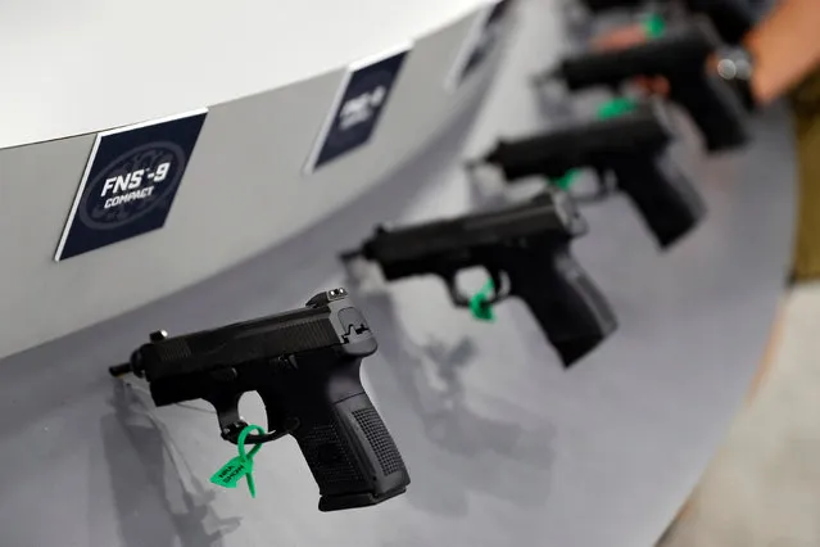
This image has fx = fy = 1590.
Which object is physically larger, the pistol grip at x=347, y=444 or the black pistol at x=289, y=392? the black pistol
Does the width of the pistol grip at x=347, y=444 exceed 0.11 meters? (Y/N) N
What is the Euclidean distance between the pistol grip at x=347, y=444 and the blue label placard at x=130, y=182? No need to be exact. approximately 0.22 meters
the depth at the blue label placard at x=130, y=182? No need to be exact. approximately 1.00 meters
